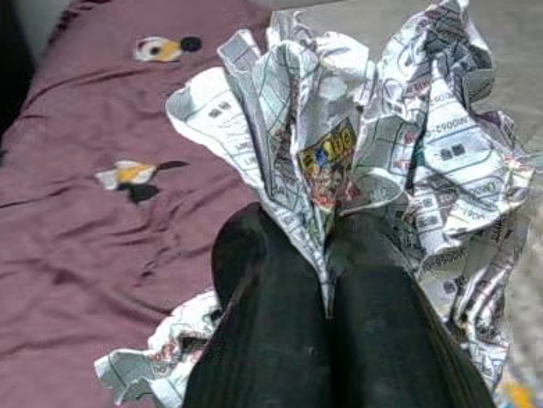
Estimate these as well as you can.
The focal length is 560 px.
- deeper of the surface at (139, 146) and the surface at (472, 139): The surface at (139, 146)
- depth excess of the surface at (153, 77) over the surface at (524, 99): 0.158 meters
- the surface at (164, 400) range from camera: 0.099 meters
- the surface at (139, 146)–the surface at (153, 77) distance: 0.227 meters
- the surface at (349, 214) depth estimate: 0.100 meters
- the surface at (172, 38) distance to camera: 1.153 meters
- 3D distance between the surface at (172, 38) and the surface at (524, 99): 0.679 meters
